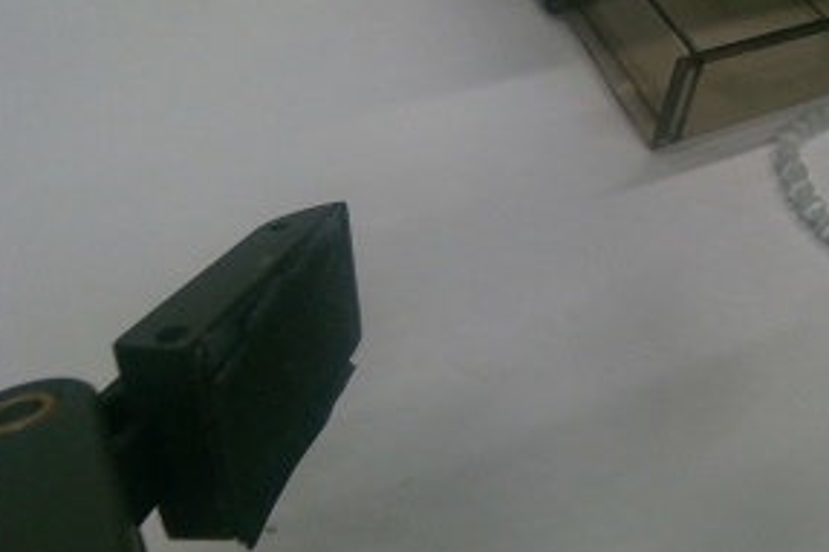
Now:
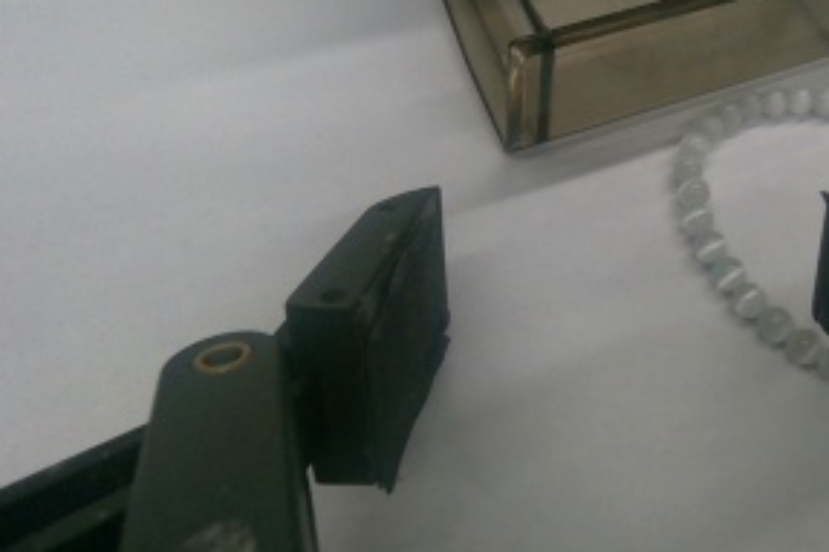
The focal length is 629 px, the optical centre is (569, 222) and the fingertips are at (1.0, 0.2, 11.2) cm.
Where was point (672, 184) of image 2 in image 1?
[776, 168]
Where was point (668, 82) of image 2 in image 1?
[761, 99]
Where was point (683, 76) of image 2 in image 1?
[772, 95]
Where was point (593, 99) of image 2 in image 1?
[717, 107]
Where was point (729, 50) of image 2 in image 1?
[804, 76]
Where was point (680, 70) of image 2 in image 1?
[769, 91]
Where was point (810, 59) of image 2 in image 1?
out of view
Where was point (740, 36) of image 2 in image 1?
[812, 65]
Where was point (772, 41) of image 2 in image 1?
out of view
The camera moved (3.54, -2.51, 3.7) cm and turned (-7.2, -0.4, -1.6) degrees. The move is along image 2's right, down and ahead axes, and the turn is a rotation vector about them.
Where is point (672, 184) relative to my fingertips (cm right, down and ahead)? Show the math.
Match in image 1: (776, 168)
Lens distortion: small
With the camera's turn undone = (776, 168) rotated by (7.2, 0.4, 1.6) degrees = (787, 93)
Shift in x = 787 - 672 = 115 px
Pixels from centre = 787 - 569 = 218 px
Depth = (focal length × move right - pixels from centre × move ahead) / shift = (629 × 3.54 - 218 × 3.7) / 115 = (2226.66 - 806.6) / 115 = 1420.06 / 115 = 12.3 cm
Right of the camera = (x - centre x) × depth / focal length = (672 - 569) × 12.3 / 629 = 2.0 cm
Down from the camera = (y - centre y) × depth / focal length = (184 - 222) × 12.3 / 629 = -0.7 cm
Offset = (right, down, depth) - fingertips = (2.0, -0.7, 12.3) - (1.0, 0.2, 11.2) = (1.0, -0.9, 1.1) cm
Would the fingertips close on that exact spot? maybe
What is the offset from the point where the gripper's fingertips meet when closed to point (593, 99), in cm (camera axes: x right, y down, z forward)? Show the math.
Match in image 1: (717, 107)
Lens distortion: small
With the camera's turn undone = (717, 107) rotated by (7.2, 0.4, 1.6) degrees = (731, 27)
Shift in x = 731 - 593 = 138 px
Pixels from centre = 731 - 569 = 162 px
Depth = (focal length × move right - pixels from centre × move ahead) / shift = (629 × 3.54 - 162 × 3.7) / 138 = (2226.66 - 599.4) / 138 = 1627.26 / 138 = 11.8 cm
Right of the camera = (x - centre x) × depth / focal length = (593 - 569) × 11.8 / 629 = 0.5 cm
Down from the camera = (y - centre y) × depth / focal length = (99 - 222) × 11.8 / 629 = -2.3 cm
Offset = (right, down, depth) - fingertips = (0.5, -2.3, 11.8) - (1.0, 0.2, 11.2) = (-0.5, -2.5, 0.6) cm
Would the fingertips close on that exact spot? no
